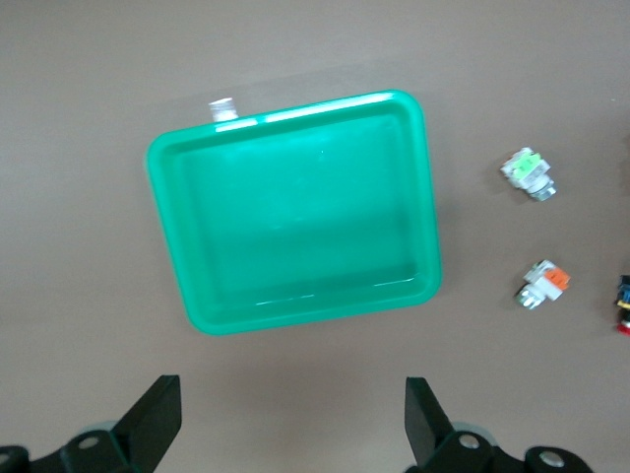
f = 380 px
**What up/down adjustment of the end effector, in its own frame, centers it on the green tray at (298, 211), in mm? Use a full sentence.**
The TCP, moving up or down in the tool frame to center on the green tray at (298, 211), needs to go 71 mm up.

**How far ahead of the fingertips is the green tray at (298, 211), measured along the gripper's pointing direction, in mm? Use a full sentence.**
The forward offset of the green tray at (298, 211) from the gripper's fingertips along the gripper's axis is 337 mm.

